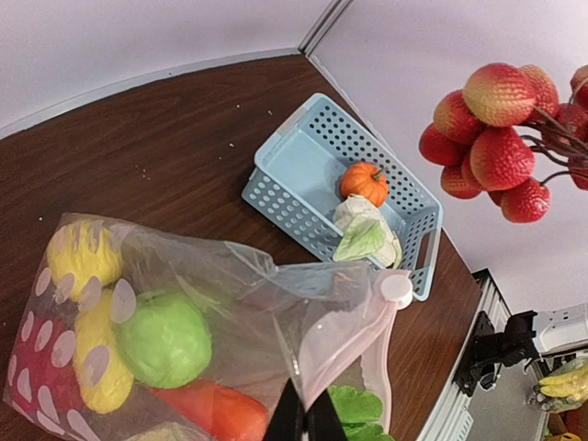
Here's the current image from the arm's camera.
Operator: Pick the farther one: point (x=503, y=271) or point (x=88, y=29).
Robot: point (x=503, y=271)
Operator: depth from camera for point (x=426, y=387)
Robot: around 44.3cm
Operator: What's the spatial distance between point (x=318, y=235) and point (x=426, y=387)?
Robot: around 32.3cm
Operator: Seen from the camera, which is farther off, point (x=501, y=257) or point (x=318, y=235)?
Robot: point (x=501, y=257)
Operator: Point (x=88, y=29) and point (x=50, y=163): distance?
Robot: around 17.5cm
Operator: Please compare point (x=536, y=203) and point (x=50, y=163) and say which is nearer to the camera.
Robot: point (x=536, y=203)
